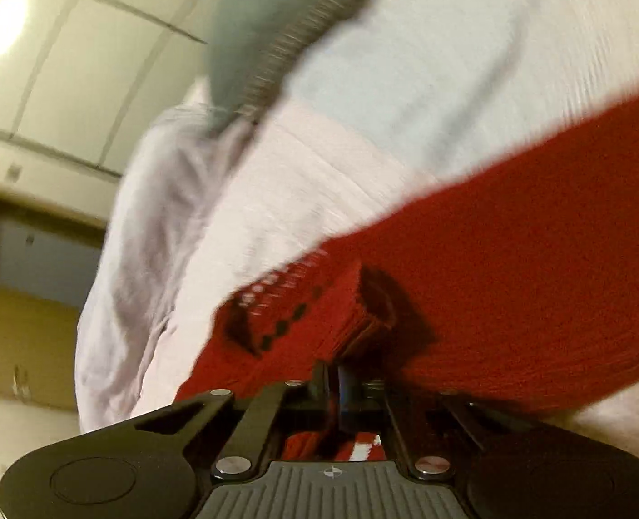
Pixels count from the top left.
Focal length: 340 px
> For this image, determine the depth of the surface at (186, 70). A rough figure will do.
Approximately 149 cm
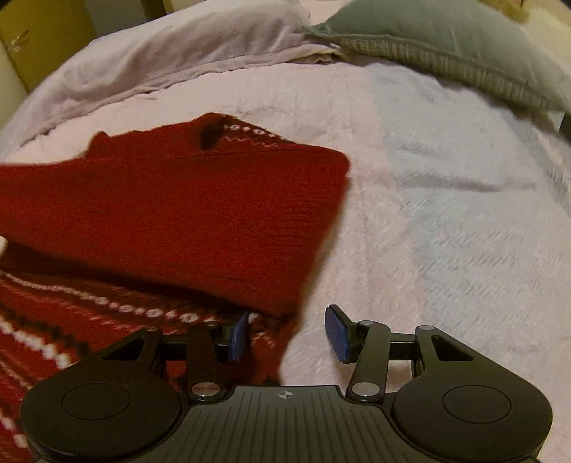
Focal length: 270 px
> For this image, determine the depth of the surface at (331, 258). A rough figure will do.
Approximately 20 cm
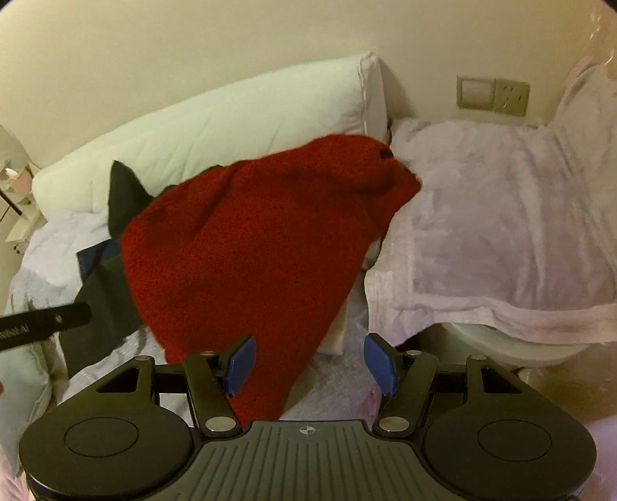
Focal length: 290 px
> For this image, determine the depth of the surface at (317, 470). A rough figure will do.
Approximately 4 cm
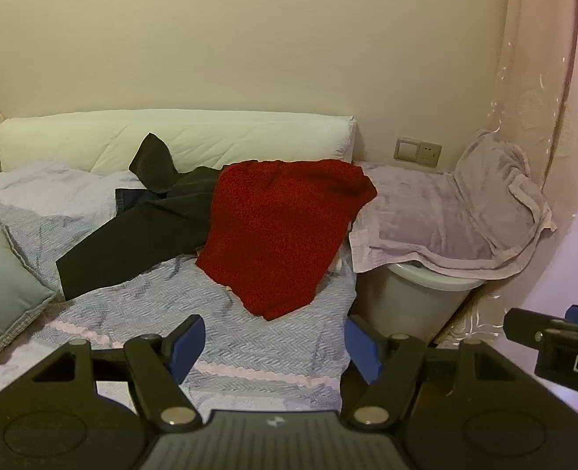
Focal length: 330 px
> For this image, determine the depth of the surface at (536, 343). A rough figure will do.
Approximately 26 cm
